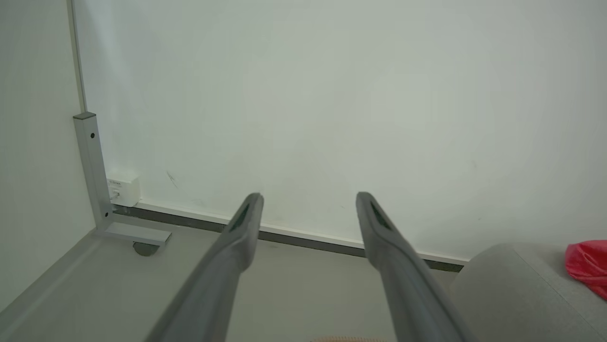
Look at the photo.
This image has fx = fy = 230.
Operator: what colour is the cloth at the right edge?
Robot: The cloth is pinkish red.
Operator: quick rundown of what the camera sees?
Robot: Two grey gripper fingers point into the view, with a plain pale wall and a grey floor beyond them. On the left there's a panel with a metal bracket at its edge and a small white fitting by the wall. A rounded grey padded piece is at the lower right, with some cloth on it.
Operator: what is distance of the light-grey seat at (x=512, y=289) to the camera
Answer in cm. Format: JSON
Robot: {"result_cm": 48.7}
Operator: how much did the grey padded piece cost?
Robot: Can't tell from a photo.
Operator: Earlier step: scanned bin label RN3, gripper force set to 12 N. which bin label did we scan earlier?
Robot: The scanned bin label was RN3.
